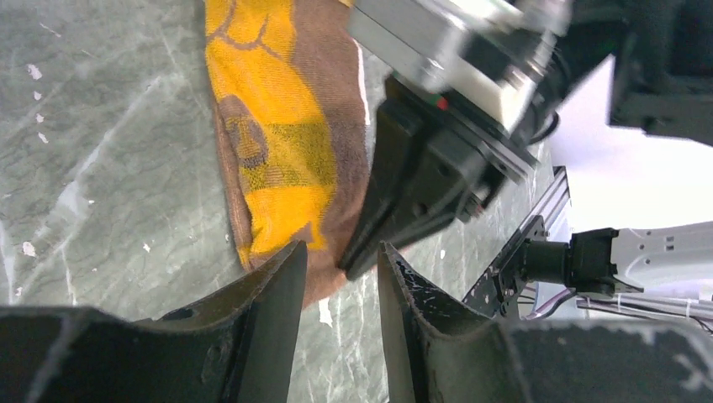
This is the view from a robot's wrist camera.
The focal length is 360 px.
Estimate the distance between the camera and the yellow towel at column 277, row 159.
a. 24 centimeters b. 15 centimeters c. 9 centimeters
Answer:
a. 24 centimeters
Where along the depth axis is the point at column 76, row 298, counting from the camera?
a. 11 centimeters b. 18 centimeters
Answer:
b. 18 centimeters
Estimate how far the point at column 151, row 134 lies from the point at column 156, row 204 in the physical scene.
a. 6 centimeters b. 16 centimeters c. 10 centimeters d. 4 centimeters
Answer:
d. 4 centimeters
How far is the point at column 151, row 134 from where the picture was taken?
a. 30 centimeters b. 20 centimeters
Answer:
b. 20 centimeters
